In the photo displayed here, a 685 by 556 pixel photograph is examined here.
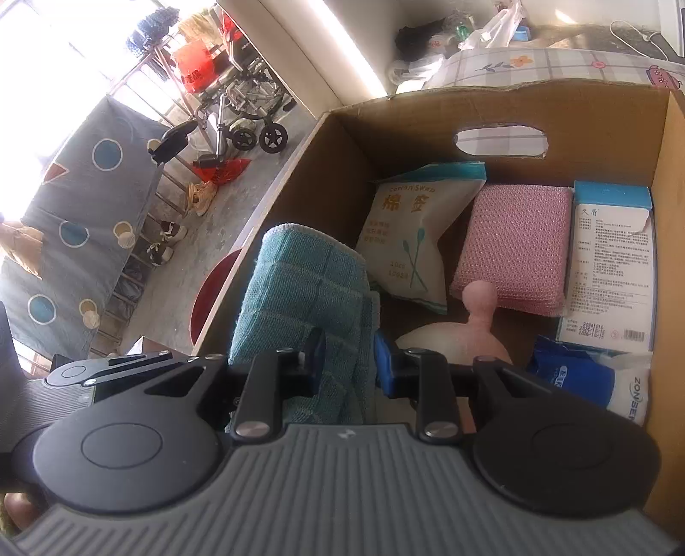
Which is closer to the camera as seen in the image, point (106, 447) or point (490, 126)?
point (106, 447)

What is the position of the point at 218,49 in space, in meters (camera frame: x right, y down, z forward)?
(-0.760, -1.250, 1.490)

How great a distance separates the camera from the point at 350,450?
2.01 inches

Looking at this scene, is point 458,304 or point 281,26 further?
point 281,26

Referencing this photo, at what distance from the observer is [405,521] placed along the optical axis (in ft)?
0.115

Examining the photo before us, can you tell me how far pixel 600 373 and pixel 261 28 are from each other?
59.28 inches

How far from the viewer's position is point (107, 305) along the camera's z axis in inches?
67.20

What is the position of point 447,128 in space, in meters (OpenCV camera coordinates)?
(0.084, -0.109, 0.243)

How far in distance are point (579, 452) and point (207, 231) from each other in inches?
70.43

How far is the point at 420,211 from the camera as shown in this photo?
25.5cm

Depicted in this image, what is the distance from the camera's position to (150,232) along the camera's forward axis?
72.55 inches

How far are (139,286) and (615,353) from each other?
2316 mm

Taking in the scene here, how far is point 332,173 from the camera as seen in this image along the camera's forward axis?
0.279 m

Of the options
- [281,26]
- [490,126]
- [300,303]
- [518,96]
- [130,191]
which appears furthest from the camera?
[130,191]

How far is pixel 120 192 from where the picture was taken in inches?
63.52

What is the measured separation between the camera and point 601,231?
0.592 feet

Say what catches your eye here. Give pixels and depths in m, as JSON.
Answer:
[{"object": "wheelchair", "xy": [244, 107], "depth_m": 1.409}, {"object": "knob", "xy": [475, 317], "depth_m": 0.190}, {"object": "box", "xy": [428, 111], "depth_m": 0.237}, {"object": "pink sponge", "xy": [514, 244], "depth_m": 0.212}, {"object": "cotton swab bag", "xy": [415, 231], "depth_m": 0.251}]
